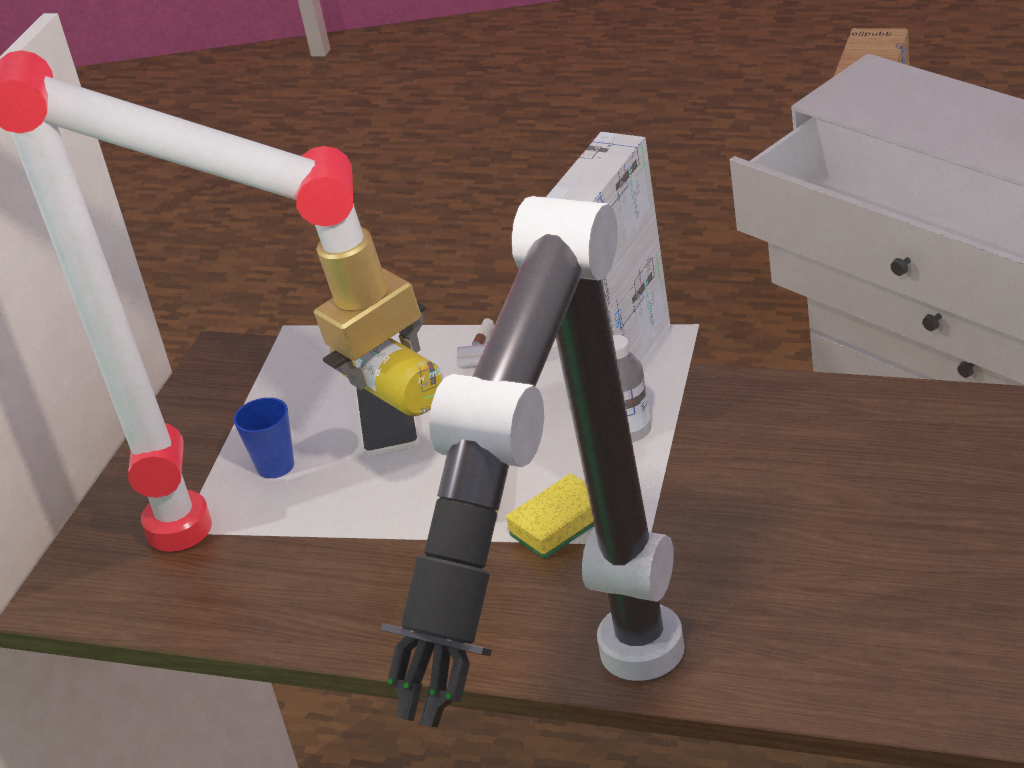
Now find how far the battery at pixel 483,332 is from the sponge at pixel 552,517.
1.3 feet.
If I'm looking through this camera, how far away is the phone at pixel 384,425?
8.2 feet.
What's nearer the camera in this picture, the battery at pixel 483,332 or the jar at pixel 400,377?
The jar.
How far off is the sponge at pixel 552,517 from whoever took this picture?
7.4 feet.
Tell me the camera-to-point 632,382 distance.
7.7 feet.
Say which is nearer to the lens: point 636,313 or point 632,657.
Point 632,657.
